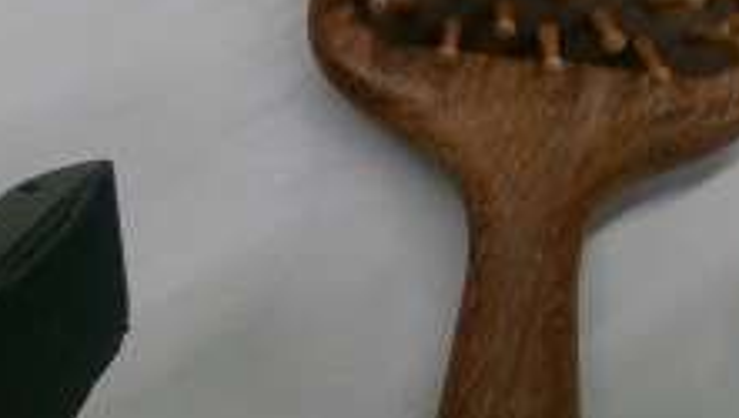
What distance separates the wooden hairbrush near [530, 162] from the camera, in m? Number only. 0.116
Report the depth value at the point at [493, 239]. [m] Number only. 0.115
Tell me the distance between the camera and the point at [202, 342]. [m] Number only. 0.126
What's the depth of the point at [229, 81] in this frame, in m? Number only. 0.139
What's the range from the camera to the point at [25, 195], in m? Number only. 0.080
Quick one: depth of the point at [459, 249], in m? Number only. 0.128
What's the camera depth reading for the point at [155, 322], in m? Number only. 0.127
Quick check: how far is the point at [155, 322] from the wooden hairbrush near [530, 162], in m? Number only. 0.069
